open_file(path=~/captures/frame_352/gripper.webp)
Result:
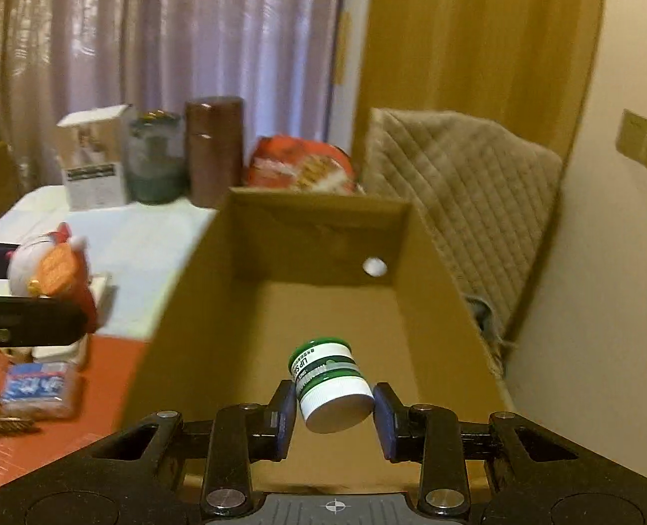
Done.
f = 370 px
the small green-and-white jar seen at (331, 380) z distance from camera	4.7 inches
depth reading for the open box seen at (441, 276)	12.1 inches
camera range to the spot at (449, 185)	26.8 inches
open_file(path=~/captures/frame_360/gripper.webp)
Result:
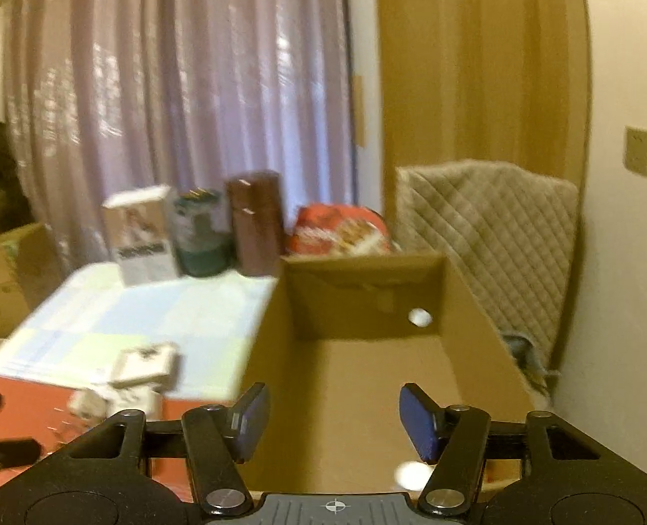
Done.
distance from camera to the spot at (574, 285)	31.3 inches
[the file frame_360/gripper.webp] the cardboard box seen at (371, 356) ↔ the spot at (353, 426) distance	4.8 inches
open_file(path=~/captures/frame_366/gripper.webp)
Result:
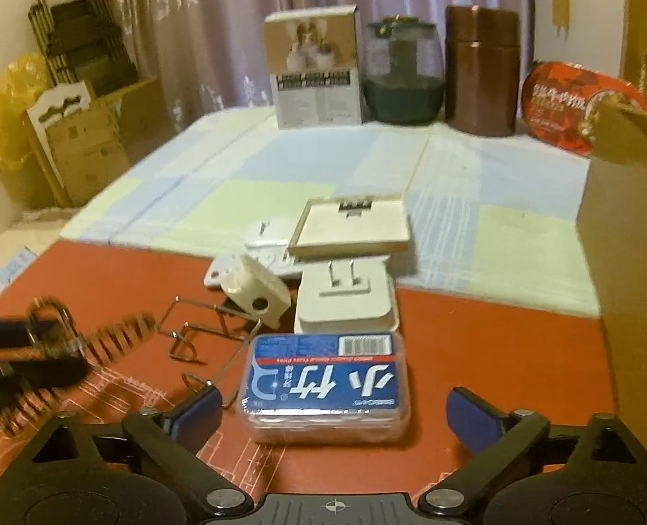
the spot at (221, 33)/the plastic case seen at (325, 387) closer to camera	the plastic case seen at (325, 387)
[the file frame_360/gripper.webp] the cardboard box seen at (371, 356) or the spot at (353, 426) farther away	the cardboard box seen at (371, 356)
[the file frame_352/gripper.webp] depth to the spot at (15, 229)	22.1 inches
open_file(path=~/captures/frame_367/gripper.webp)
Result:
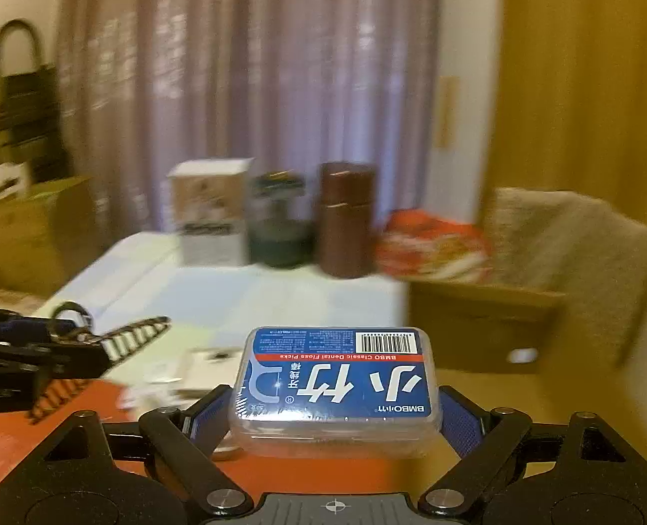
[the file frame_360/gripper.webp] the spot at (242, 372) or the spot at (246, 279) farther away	the spot at (246, 279)
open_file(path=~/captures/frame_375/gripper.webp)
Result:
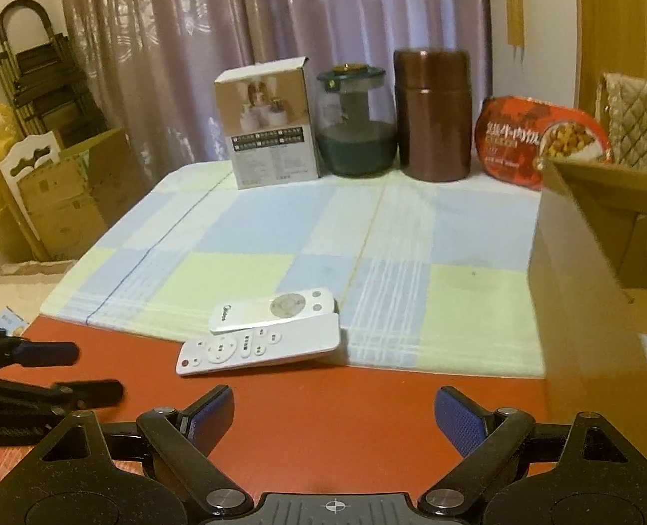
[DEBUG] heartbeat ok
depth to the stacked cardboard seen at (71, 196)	39.2 inches
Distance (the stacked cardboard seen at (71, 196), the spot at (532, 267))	48.7 inches
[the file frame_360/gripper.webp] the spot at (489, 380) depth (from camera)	11.7 inches
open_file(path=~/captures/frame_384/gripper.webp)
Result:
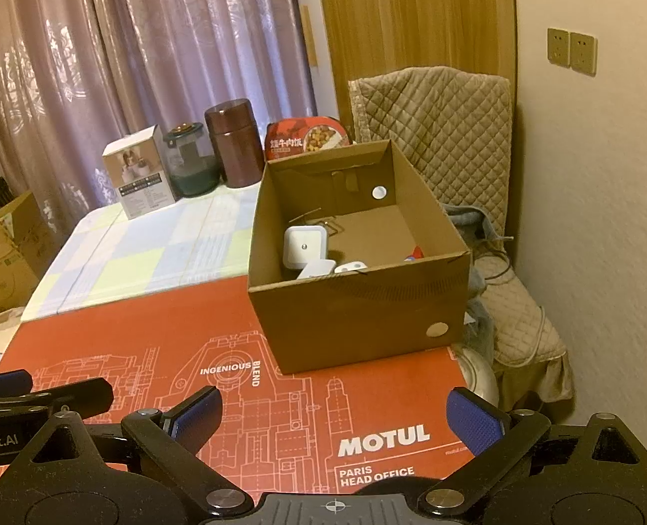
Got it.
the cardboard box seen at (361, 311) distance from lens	14.1 inches
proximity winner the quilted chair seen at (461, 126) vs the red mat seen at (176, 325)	the red mat
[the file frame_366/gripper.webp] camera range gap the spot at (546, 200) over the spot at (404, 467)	7.0 inches
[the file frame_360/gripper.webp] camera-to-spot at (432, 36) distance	24.6 inches
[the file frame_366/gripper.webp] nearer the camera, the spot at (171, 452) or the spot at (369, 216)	the spot at (171, 452)
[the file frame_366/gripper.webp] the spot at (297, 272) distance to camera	10.3 inches
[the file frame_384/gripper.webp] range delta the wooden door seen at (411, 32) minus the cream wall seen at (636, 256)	8.2 inches
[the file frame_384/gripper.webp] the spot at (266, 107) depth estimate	62.8 inches
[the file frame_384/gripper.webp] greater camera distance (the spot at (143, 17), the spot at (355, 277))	the spot at (143, 17)
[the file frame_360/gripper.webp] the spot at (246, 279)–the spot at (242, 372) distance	18.1 inches
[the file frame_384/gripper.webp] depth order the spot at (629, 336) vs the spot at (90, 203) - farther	the spot at (90, 203)
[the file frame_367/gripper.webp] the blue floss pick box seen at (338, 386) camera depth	4.7 inches
